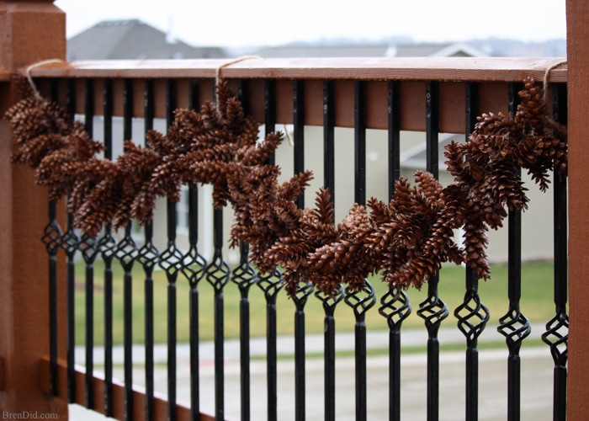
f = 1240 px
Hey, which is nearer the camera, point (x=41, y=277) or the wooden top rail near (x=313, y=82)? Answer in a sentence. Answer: The wooden top rail near (x=313, y=82) is nearer the lens.
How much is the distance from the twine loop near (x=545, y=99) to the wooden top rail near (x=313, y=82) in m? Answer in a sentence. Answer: They're about 0.75 m apart.
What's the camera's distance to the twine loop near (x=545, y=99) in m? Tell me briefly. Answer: About 3.13 m from the camera.
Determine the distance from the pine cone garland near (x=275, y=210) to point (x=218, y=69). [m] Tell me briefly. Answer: Around 0.52 m, point to point.
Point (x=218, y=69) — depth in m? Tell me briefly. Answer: Depth: 3.68 m.
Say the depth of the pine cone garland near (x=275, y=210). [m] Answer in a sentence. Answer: It's 3.43 m away.
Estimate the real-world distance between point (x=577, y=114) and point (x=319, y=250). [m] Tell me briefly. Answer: Just about 0.76 m.
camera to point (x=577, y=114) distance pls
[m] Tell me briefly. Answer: Looks like 3.06 m.
